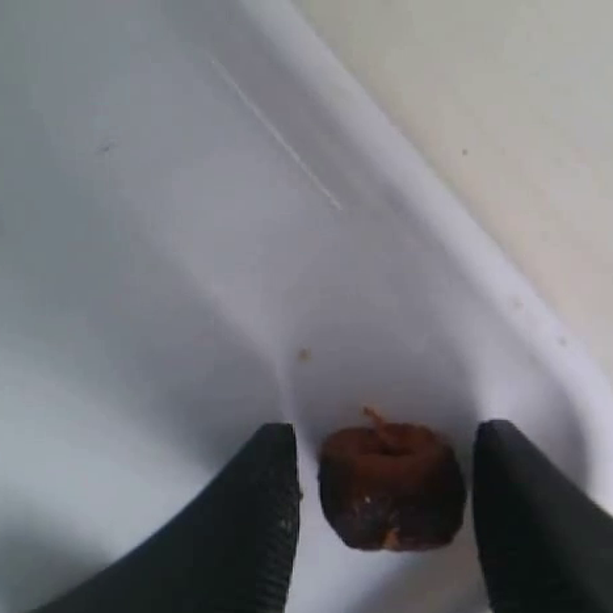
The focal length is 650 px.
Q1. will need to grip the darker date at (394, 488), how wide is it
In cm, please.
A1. Looks like 2.6 cm.

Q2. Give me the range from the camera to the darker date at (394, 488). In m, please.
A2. The depth is 0.109 m.

